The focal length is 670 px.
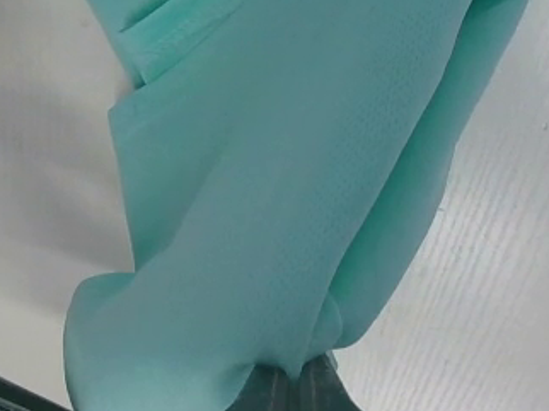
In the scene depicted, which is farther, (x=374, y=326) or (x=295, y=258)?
(x=374, y=326)

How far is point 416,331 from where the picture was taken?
301 millimetres

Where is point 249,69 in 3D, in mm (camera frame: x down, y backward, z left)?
(-52, -255, 8)

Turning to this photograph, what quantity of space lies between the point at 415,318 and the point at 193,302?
168 mm

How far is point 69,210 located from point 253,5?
0.517 ft

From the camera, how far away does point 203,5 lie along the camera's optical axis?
26.9 centimetres

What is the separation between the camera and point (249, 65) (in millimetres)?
256

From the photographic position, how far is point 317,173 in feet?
0.498

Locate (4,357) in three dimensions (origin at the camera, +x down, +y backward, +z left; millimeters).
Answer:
(96, -407, 170)

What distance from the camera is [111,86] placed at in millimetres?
315

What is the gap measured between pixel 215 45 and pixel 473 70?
0.102 meters

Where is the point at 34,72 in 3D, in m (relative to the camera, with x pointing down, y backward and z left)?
(-0.064, -0.325, 0.115)

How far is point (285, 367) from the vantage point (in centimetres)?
12.4

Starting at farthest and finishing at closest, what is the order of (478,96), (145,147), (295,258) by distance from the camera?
(145,147) → (478,96) → (295,258)

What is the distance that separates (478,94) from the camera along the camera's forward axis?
24.2 cm

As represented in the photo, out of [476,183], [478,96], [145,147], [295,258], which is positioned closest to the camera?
[295,258]

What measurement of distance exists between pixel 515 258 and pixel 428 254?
37 millimetres

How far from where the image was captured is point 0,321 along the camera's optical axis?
1.300 ft

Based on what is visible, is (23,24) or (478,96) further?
(23,24)

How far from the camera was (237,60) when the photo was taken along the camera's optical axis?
0.261m

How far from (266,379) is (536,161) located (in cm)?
18.2

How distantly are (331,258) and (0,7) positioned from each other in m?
0.247
